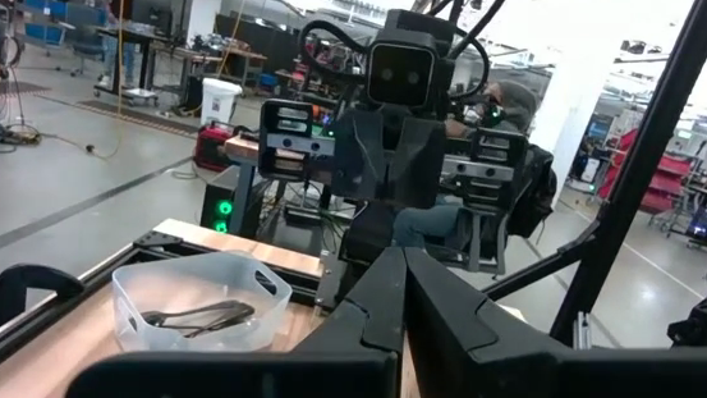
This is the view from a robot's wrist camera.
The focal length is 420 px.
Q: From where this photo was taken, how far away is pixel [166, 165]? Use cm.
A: 371
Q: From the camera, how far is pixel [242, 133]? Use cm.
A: 180
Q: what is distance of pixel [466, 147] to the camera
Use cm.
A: 30
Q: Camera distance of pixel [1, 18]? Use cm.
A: 368
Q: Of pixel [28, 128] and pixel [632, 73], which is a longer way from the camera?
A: pixel [632, 73]
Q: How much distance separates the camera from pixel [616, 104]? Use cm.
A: 493
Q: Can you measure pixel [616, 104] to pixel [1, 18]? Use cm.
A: 645
